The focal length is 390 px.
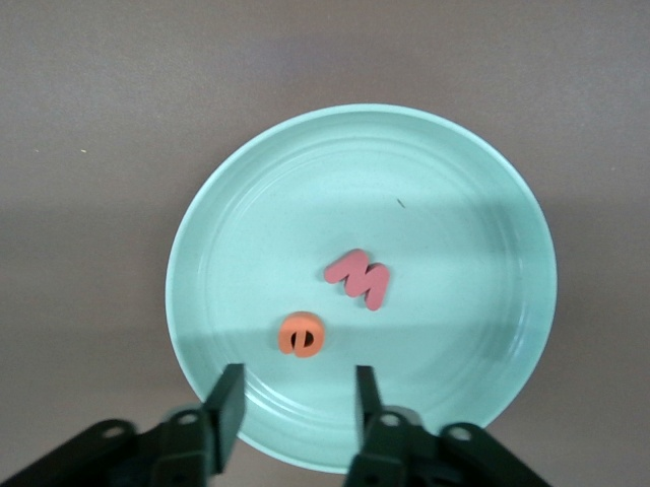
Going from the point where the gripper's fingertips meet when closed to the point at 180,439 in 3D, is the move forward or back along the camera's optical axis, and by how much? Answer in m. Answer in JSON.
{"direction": "back", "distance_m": 0.057}

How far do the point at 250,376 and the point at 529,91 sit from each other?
0.216 meters

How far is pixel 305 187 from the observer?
0.666 feet

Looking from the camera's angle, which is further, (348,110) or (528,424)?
(528,424)

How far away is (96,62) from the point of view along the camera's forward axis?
0.193 meters

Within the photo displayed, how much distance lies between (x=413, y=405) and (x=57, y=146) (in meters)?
0.243

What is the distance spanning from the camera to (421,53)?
198mm

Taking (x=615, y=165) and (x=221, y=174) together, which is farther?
(x=615, y=165)

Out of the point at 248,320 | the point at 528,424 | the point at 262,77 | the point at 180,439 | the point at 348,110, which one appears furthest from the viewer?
the point at 528,424

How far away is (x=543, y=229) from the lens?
7.63 inches

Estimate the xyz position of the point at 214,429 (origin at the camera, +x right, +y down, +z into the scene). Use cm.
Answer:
(-3.5, 5.7, 12.1)

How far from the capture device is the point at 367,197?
0.207 metres

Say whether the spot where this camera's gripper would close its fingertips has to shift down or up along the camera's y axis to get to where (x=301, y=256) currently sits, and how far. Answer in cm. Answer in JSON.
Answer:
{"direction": "up", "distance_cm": 5.4}

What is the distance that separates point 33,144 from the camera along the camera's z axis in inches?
7.89

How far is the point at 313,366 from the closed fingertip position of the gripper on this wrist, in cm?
6.4

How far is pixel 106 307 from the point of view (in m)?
0.221

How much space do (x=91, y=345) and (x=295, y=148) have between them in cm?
16.4

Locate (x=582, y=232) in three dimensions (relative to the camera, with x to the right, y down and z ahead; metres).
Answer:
(0.144, -0.007, 0.221)

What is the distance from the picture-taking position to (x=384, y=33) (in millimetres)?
195

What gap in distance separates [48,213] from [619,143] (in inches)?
12.19

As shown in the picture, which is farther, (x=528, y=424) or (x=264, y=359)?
(x=528, y=424)

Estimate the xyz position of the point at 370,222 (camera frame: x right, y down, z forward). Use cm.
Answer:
(2.3, -1.2, 21.0)

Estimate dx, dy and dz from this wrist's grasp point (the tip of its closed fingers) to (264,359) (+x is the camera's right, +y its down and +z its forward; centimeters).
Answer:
(-2.5, 0.6, 6.0)

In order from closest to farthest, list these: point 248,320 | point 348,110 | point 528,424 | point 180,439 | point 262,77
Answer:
point 180,439
point 348,110
point 262,77
point 248,320
point 528,424

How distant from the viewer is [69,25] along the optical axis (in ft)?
0.621

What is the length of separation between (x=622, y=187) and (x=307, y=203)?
175 mm

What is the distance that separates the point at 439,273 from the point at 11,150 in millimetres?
235
